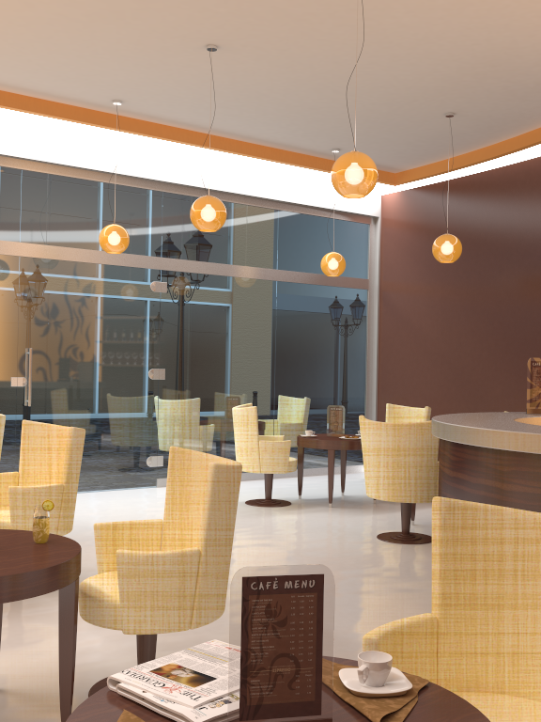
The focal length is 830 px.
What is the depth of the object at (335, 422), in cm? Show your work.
Edge pixels: (336, 404), (336, 434)
Actual size ≈ 32.0 cm
Apparent size = 434 - 404 = 30 px
Depth = focal length * actual size / apparent size = 830 * 32.0 / 30 = 885.3 cm
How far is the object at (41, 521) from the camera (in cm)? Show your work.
Edge pixels: (46, 499), (39, 543)
Actual size ≈ 18.1 cm
Apparent size = sqrt((46 - 39)^2 + (543 - 499)^2) = 45 px
Depth = focal length * actual size / apparent size = 830 * 18.1 / 45 = 333.8 cm
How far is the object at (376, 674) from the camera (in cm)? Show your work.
Edge pixels: (340, 679), (408, 679)
Actual size ≈ 15.4 cm
Apparent size = 408 - 340 = 68 px
Depth = focal length * actual size / apparent size = 830 * 15.4 / 68 = 188.0 cm
